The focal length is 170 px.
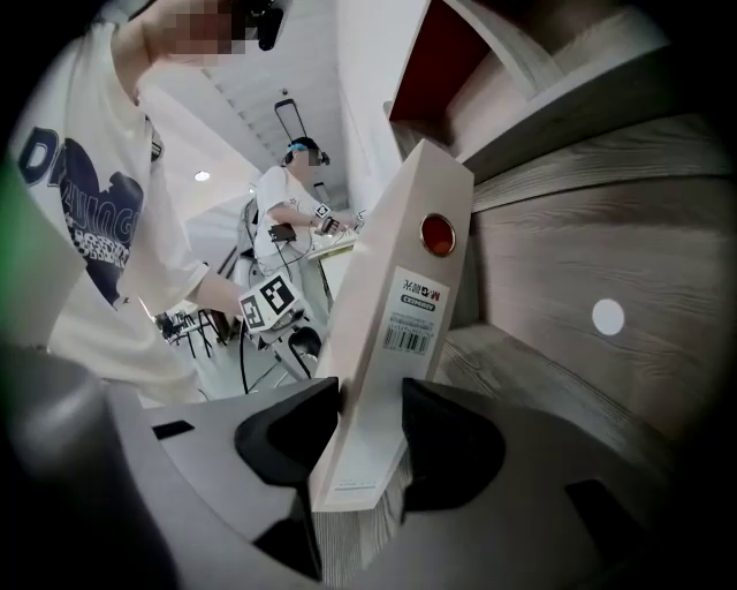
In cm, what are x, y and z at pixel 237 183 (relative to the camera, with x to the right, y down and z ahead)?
(-241.4, -196.6, 237.8)

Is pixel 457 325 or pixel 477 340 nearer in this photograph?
pixel 477 340

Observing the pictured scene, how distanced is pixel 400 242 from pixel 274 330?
0.263 metres

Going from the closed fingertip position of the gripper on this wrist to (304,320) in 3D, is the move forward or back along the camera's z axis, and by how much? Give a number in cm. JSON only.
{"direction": "forward", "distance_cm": 21.4}

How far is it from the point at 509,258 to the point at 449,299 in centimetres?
30.6

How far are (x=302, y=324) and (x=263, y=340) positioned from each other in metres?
0.077

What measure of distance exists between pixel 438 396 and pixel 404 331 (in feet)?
0.128

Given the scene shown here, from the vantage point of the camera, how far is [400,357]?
0.096m

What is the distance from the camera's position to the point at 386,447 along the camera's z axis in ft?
0.294

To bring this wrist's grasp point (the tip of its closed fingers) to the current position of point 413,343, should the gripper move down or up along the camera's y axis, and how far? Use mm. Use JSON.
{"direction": "up", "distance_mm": 23}

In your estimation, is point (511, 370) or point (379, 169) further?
point (379, 169)

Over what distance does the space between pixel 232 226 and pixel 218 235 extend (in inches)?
14.13

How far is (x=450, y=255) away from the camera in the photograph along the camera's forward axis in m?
0.101

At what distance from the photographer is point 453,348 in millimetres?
362

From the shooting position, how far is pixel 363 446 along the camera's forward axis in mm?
86

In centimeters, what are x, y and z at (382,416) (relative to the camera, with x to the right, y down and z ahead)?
(0.7, 7.4, 9.1)

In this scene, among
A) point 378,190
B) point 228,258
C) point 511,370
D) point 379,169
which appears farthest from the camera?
point 228,258

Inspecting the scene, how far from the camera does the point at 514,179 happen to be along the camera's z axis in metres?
0.206

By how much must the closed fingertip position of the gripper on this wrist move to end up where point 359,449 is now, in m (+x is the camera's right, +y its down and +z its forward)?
(0.000, 0.043, -0.022)

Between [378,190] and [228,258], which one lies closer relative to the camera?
[378,190]

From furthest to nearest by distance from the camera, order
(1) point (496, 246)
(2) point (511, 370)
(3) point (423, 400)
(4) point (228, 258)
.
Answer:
(4) point (228, 258), (1) point (496, 246), (2) point (511, 370), (3) point (423, 400)

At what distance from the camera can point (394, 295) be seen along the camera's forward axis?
3.78 inches

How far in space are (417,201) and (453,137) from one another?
400mm

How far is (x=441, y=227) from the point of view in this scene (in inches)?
3.90

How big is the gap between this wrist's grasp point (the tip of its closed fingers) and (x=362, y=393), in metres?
0.018

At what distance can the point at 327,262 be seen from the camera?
891 millimetres

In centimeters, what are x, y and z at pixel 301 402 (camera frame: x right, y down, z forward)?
(-3.0, 4.7, 6.4)
